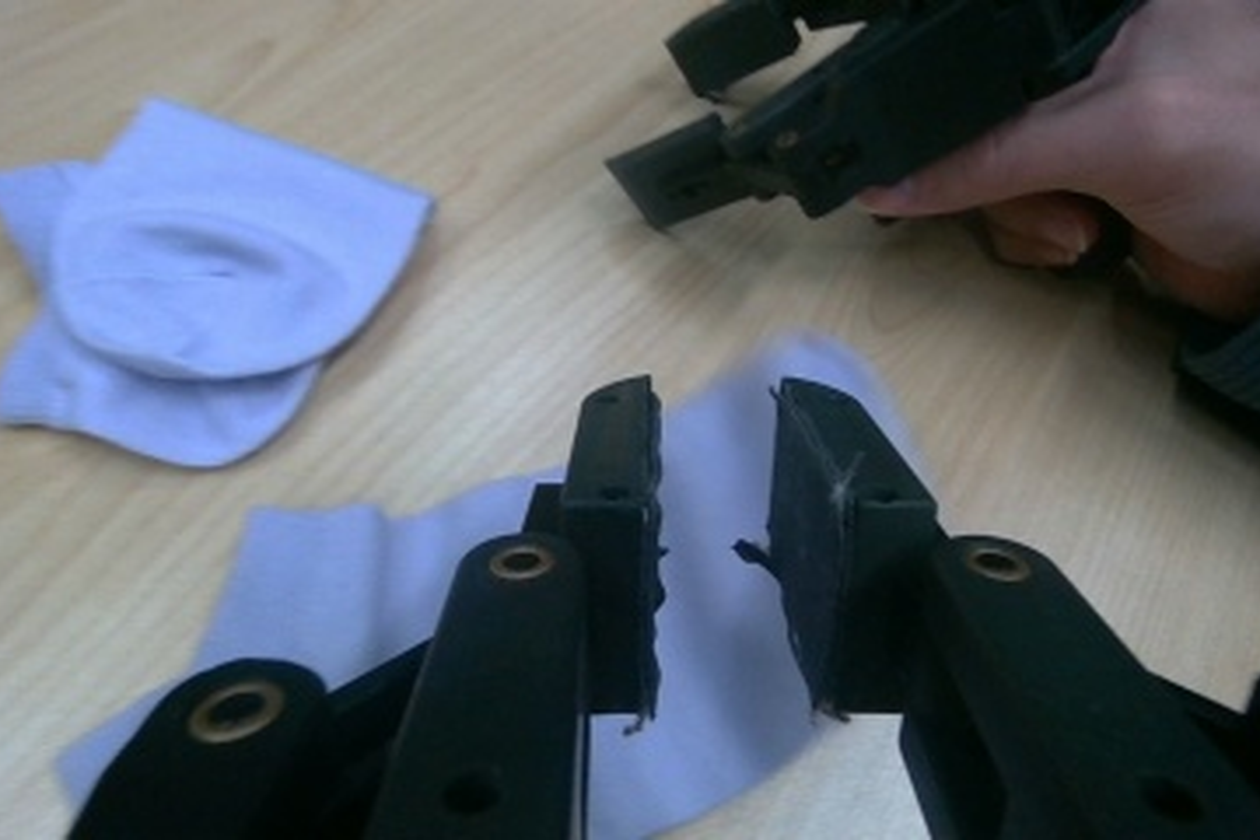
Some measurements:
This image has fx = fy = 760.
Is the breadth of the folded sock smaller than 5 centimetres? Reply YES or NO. NO
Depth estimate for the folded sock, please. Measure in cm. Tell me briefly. Depth: 18.6 centimetres.
